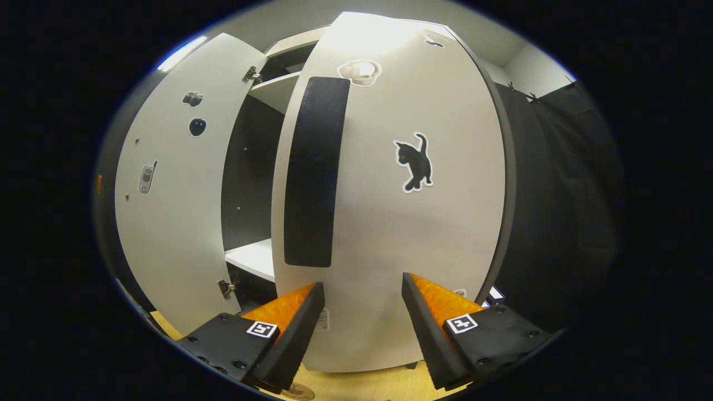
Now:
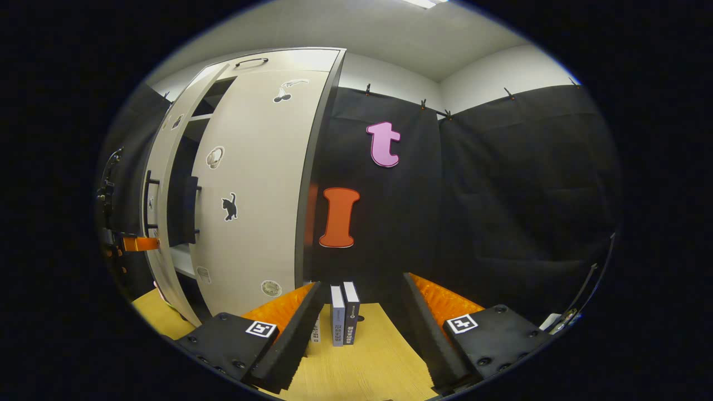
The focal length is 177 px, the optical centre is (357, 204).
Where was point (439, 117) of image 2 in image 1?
[528, 100]
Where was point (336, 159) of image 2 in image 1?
hidden
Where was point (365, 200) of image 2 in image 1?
hidden
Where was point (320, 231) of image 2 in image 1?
hidden
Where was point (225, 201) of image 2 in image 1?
[405, 153]
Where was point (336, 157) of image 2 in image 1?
hidden
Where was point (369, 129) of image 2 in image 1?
hidden
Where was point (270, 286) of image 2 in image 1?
hidden
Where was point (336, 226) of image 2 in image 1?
hidden
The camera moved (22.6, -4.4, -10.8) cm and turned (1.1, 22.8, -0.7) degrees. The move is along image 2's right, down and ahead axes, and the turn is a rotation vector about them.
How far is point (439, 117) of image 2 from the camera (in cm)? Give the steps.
Match in image 1: (528, 100)
Lens distortion: too large to triangulate
Estimated depth ≈ 93.5 cm
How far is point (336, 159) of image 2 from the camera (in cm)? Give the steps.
Match in image 1: hidden, so can't triangulate
Estimated depth ≈ 79.1 cm
